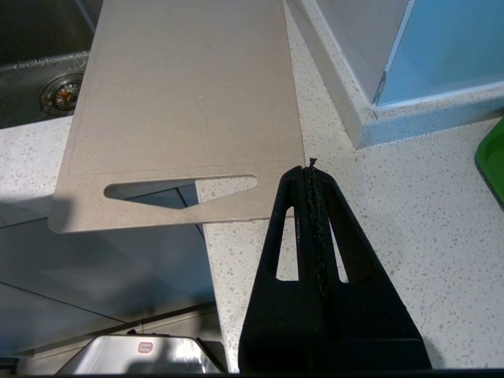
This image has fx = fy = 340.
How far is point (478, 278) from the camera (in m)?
0.293
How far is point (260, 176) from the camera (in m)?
0.340
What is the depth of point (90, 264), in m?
0.533
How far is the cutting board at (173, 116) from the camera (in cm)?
38.7
